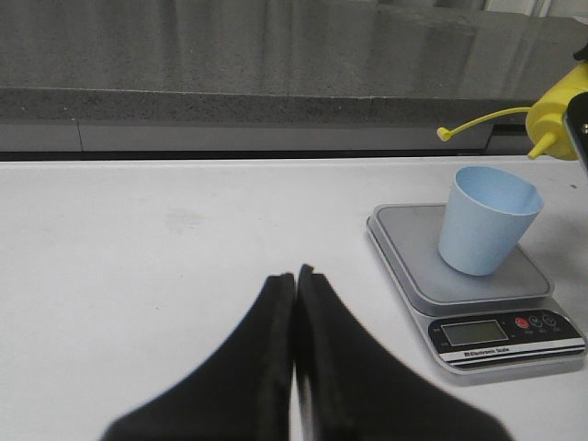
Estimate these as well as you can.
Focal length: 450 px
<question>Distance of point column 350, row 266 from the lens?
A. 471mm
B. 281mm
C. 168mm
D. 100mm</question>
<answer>A. 471mm</answer>
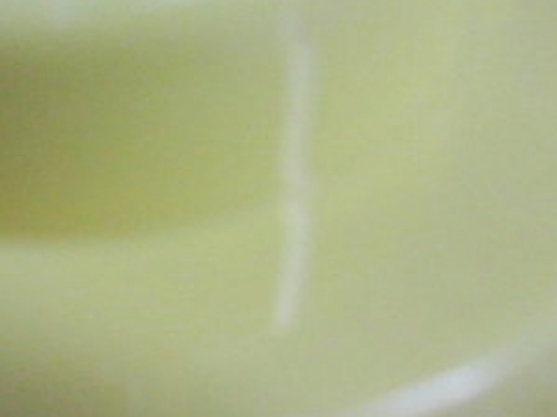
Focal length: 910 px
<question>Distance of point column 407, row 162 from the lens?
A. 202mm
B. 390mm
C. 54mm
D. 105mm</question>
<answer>D. 105mm</answer>
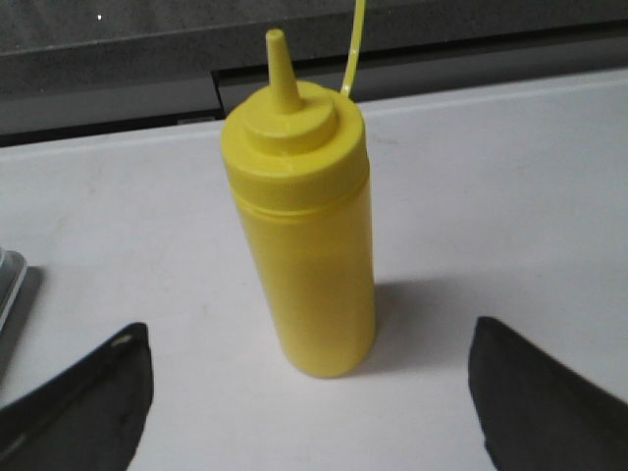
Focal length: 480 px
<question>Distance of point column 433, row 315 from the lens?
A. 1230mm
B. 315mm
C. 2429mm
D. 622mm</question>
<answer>B. 315mm</answer>
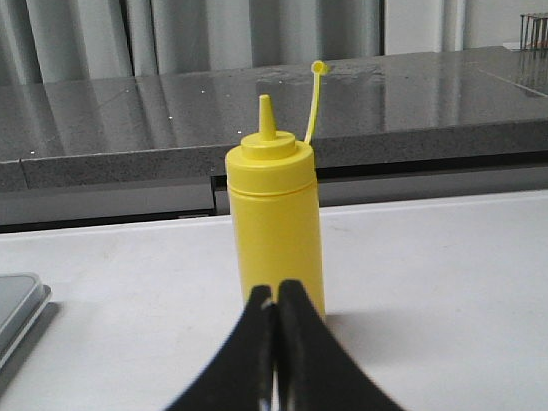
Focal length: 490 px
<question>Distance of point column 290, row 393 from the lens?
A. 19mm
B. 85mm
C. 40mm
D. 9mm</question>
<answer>B. 85mm</answer>
